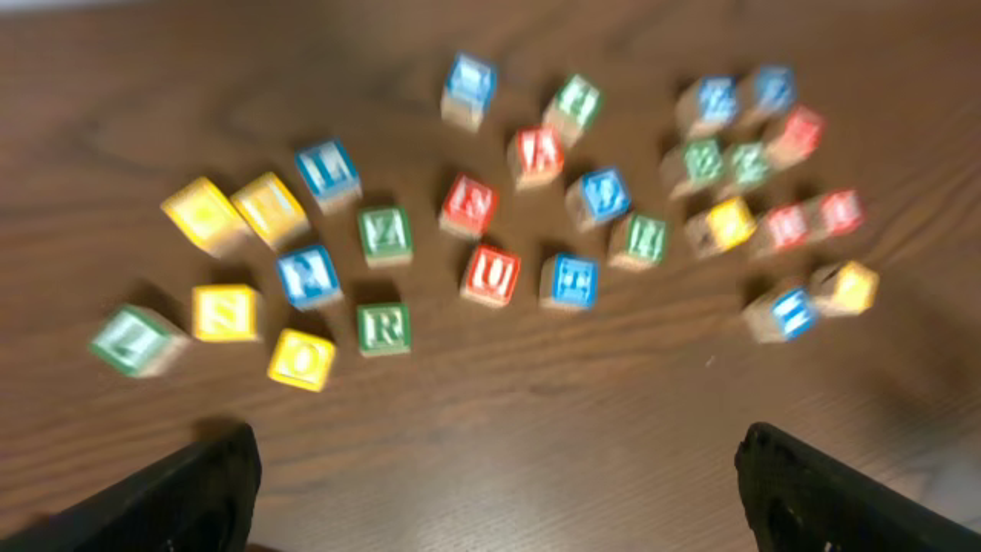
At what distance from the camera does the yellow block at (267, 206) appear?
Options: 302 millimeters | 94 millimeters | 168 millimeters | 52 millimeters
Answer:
302 millimeters
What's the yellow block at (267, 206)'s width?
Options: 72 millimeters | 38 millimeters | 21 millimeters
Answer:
38 millimeters
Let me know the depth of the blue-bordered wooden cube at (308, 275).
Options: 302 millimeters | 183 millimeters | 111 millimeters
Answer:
302 millimeters
